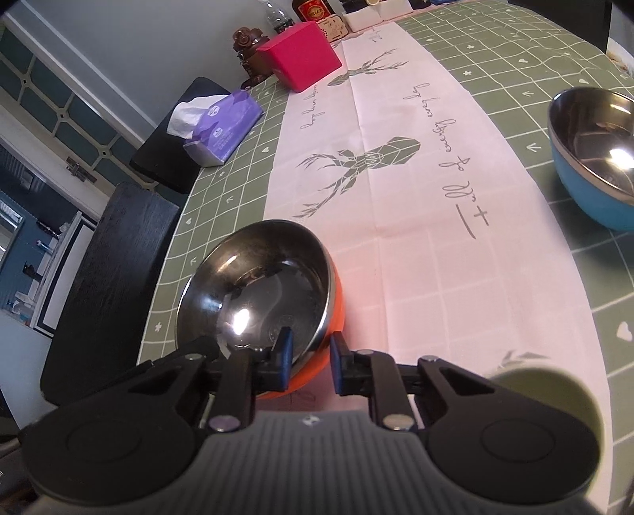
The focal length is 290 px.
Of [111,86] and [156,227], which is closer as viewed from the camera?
[156,227]

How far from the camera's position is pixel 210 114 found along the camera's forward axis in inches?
19.69

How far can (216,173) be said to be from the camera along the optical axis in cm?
53.1

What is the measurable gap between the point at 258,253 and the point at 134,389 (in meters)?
0.16

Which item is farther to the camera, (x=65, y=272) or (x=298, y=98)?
(x=65, y=272)

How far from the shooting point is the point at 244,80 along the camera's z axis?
832mm

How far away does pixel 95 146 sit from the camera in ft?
3.99

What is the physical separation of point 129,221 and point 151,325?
0.715 ft

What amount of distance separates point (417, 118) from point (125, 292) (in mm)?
514

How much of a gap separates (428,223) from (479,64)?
1.027ft

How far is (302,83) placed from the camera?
52.5 centimetres

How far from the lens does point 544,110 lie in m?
0.22

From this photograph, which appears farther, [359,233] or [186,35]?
[186,35]

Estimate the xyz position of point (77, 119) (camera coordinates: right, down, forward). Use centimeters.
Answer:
(-122.1, -77.5, 103.3)

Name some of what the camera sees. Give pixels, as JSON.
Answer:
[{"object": "blue bowl", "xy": [594, 159]}]

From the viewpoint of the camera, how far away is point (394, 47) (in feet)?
1.51

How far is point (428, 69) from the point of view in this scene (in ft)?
1.19

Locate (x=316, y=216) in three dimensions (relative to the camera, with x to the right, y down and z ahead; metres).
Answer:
(0.004, -0.055, 0.319)
